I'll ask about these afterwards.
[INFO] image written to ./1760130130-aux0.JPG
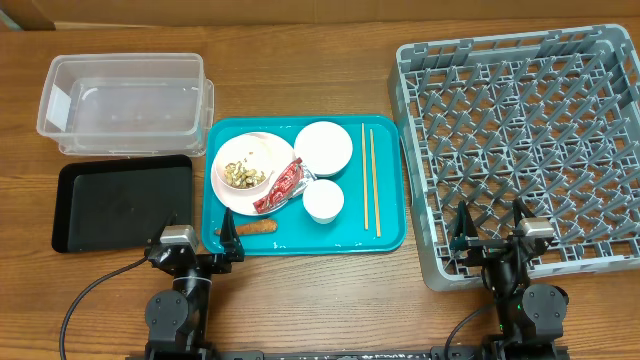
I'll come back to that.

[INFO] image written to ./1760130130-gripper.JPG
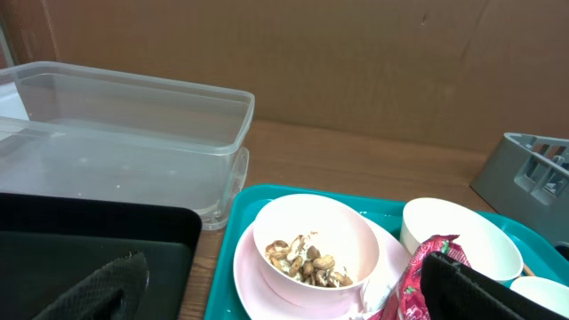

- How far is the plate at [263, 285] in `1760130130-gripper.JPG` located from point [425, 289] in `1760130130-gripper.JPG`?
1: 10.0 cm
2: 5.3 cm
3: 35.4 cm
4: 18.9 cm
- 4
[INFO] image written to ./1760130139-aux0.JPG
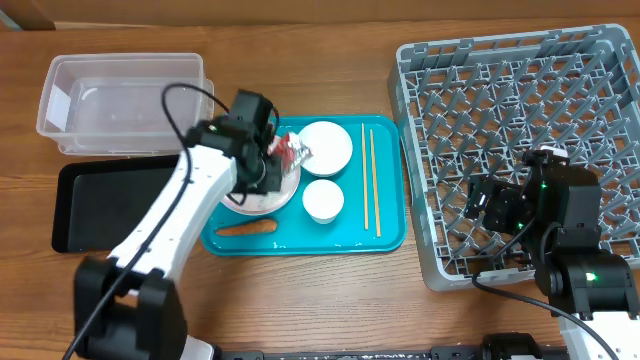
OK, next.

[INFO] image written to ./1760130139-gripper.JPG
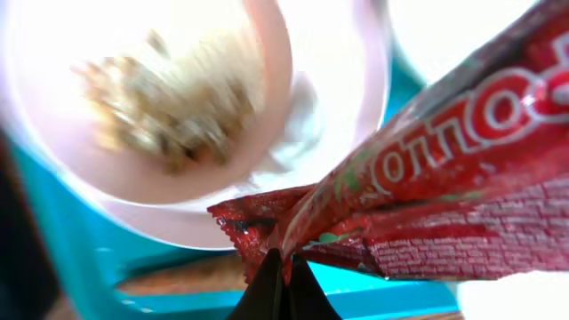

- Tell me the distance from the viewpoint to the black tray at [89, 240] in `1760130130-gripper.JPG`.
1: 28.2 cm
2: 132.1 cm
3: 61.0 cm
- 1
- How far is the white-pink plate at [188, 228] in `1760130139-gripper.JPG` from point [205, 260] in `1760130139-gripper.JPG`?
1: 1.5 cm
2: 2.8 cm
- 2
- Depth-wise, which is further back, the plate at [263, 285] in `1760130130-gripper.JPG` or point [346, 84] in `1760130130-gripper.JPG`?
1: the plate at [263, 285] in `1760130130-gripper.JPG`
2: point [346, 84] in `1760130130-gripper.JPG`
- 2
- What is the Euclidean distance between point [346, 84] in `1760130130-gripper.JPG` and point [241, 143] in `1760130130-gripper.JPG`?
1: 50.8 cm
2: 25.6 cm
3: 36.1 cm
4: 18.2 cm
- 3
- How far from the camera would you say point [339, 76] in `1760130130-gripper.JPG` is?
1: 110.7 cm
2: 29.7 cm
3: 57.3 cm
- 3
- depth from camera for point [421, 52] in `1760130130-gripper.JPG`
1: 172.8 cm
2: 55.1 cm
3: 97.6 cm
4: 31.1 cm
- 2
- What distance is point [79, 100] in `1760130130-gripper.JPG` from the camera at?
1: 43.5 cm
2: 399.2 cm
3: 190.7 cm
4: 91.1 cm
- 1
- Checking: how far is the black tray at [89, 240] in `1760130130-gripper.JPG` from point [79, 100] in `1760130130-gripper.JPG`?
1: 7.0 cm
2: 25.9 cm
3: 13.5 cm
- 2
